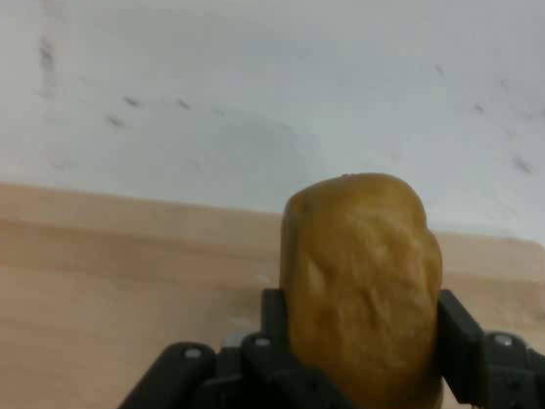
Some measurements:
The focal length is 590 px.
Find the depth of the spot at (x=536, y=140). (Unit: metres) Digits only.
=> 0.353
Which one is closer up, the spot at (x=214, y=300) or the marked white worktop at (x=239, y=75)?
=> spot at (x=214, y=300)
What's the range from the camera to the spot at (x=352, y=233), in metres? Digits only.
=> 0.153
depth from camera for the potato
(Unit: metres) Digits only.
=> 0.150
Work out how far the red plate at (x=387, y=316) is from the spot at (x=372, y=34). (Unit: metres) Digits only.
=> not in the image
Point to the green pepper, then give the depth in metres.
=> no green pepper in this image
